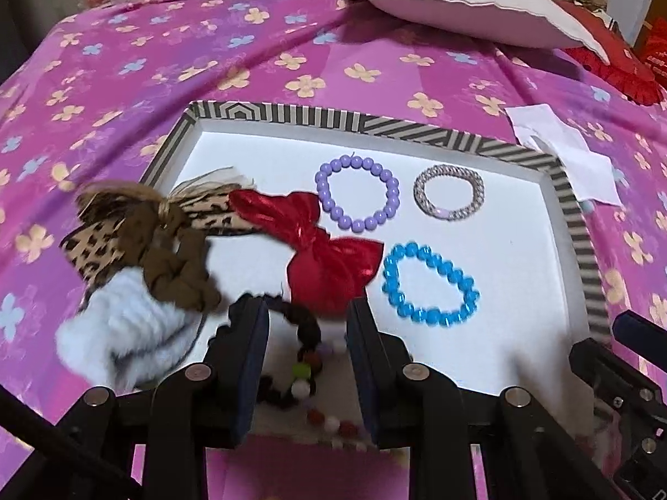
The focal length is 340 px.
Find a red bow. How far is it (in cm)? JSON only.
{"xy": [329, 272], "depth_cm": 18.9}
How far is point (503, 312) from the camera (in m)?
0.201
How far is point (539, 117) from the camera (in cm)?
31.2
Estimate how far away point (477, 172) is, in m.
0.272
